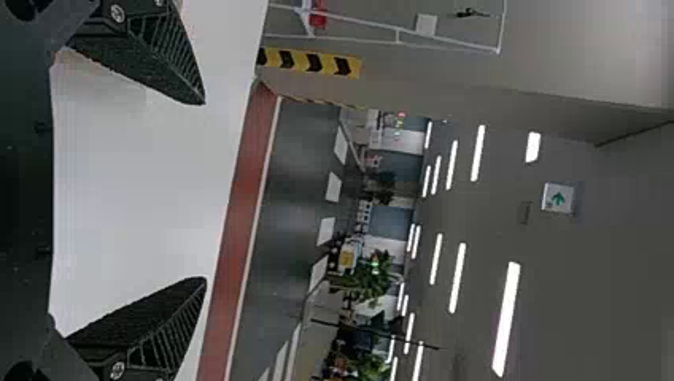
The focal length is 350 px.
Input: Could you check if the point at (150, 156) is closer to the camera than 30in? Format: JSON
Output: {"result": true}
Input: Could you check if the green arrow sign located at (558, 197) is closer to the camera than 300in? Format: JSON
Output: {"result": true}
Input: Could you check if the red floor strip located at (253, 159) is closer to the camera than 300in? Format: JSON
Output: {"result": true}
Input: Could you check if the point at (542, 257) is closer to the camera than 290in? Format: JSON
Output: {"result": true}
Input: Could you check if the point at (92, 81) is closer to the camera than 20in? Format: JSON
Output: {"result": true}
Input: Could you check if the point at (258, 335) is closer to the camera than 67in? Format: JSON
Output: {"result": false}
